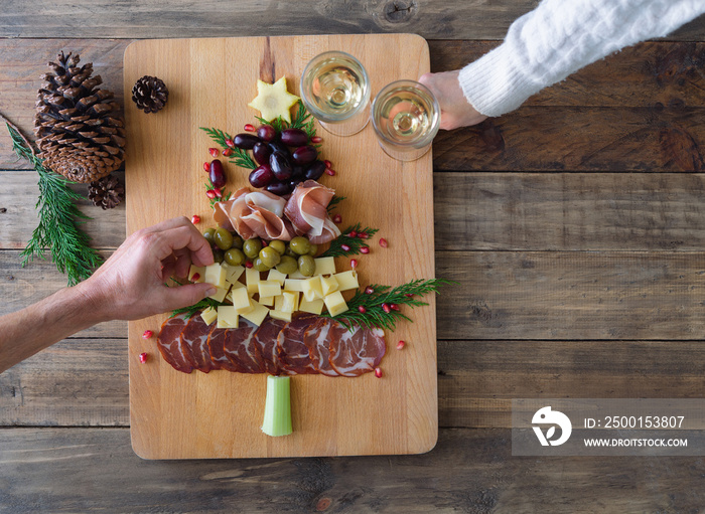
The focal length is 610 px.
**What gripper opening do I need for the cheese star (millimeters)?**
46 mm

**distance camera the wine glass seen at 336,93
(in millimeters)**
596 mm

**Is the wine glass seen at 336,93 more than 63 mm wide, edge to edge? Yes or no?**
yes

